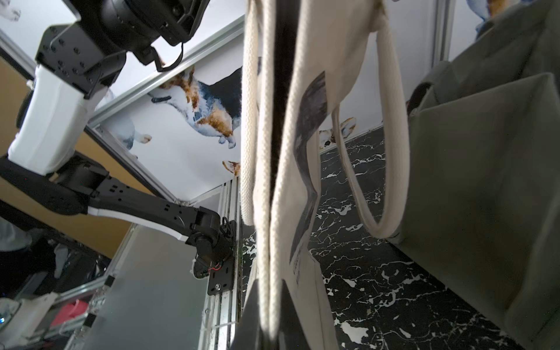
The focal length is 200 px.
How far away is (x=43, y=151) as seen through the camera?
0.28 meters

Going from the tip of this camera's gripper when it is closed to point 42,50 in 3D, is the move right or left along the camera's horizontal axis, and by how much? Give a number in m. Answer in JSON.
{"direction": "left", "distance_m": 0.257}

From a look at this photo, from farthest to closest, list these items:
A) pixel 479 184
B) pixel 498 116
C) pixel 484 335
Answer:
pixel 484 335 > pixel 479 184 > pixel 498 116

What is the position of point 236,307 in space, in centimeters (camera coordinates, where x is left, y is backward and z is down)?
(1.5, -8.5, 5.3)

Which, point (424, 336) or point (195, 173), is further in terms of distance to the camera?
point (195, 173)

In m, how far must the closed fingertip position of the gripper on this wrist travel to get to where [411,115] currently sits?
0.21

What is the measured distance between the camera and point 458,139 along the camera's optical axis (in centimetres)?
20.6

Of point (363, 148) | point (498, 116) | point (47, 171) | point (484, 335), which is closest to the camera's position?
point (498, 116)

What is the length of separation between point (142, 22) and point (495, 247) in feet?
1.55

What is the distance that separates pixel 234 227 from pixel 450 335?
49.9cm

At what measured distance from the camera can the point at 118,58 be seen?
241 mm

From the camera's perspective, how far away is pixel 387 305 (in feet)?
1.09

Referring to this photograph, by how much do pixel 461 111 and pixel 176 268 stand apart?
2.331ft

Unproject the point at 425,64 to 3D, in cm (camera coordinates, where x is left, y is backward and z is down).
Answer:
(-45.6, -58.2, -31.5)

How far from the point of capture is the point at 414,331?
299mm

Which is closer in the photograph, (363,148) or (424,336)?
(424,336)

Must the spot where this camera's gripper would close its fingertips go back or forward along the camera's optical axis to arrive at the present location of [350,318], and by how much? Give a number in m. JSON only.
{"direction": "back", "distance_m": 0.028}

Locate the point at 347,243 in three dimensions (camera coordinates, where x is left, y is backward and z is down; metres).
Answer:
(-0.166, -0.431, 0.136)

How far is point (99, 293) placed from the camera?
668 mm

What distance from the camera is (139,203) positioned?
0.40m

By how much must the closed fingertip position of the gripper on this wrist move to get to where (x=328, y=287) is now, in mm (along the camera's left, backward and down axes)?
(-111, -293, 153)

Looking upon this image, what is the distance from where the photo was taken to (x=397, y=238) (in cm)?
37.2

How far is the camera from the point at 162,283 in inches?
23.11

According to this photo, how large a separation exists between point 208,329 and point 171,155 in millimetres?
523

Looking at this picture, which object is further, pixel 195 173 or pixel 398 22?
pixel 195 173

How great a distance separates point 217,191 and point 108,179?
0.42 meters

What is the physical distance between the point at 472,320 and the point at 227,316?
0.40 metres
